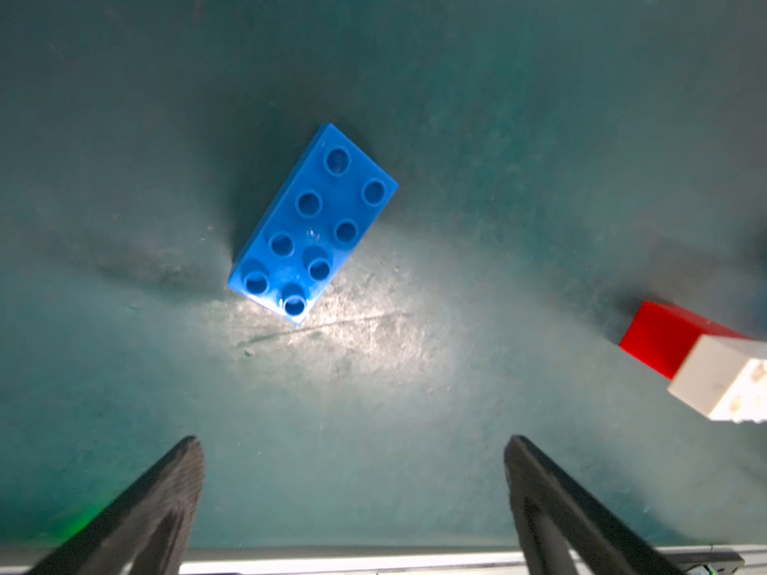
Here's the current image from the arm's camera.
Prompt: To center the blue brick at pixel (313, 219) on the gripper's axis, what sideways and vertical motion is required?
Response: left: 1.4 cm, up: 5.6 cm

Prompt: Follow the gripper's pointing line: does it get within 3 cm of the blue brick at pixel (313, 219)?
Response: no

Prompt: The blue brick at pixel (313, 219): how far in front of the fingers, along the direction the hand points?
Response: 4.4 cm

